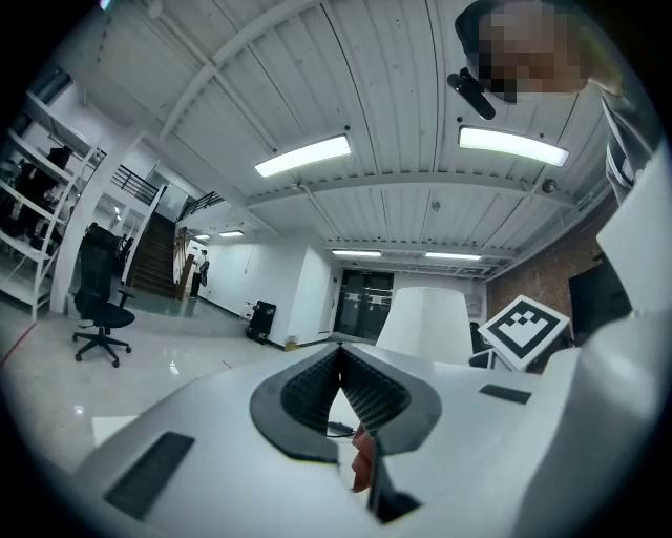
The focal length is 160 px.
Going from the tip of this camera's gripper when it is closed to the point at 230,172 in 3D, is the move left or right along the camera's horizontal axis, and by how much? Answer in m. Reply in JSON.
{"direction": "left", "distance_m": 1.865}

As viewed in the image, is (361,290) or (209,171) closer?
(209,171)

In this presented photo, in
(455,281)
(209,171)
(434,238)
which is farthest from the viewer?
(455,281)

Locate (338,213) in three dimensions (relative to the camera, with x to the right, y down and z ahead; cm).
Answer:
(3.0, -104.8, 304.6)

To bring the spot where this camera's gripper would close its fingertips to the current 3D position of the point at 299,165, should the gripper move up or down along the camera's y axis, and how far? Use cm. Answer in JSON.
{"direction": "up", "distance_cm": 116.2}

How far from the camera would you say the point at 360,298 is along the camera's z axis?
16.732ft

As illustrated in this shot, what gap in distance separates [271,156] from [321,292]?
11.020ft

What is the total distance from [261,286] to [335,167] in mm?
3042

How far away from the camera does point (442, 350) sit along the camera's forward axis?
0.21 meters

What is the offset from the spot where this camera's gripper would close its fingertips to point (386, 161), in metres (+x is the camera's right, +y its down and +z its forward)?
(0.616, -1.374, 1.612)

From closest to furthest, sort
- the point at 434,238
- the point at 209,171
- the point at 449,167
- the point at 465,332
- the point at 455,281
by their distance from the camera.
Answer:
the point at 465,332 → the point at 449,167 → the point at 209,171 → the point at 434,238 → the point at 455,281

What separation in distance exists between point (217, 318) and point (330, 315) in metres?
3.15

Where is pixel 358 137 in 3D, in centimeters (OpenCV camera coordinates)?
(24.2, -146.2, 148.5)

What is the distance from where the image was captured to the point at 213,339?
7.391 feet

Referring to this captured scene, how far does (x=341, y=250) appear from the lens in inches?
143.66

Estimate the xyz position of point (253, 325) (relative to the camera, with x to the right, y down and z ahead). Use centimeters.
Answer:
(-184.9, 130.1, 315.3)

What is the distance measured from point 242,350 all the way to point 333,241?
3.25 m

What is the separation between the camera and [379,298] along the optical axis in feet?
16.09

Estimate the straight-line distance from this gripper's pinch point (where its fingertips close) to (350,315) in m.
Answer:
5.20

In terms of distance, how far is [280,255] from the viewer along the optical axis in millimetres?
3712

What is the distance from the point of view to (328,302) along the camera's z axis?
4713 mm

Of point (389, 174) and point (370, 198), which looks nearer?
point (389, 174)

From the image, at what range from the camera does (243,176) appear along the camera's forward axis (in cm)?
228.6

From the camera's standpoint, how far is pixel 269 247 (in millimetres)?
3911

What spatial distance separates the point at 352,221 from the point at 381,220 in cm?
60.4

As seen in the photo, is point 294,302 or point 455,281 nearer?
point 294,302

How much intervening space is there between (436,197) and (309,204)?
2.20m
